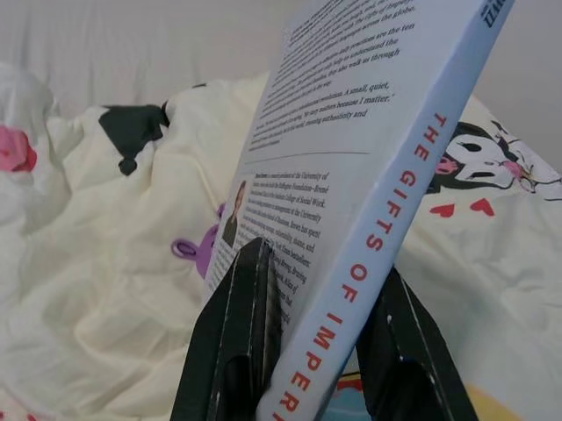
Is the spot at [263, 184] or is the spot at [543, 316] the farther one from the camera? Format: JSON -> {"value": "spot at [543, 316]"}
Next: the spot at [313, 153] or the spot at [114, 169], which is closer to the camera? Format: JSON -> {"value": "spot at [313, 153]"}
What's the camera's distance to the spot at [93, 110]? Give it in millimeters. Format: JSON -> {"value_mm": 407}
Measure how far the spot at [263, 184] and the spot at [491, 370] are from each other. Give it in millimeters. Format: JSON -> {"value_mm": 185}
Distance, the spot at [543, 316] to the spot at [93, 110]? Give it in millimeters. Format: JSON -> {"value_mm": 476}
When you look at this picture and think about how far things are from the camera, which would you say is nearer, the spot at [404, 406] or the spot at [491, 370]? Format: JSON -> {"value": "spot at [404, 406]"}
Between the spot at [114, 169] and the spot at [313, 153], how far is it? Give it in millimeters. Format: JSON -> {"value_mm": 313}
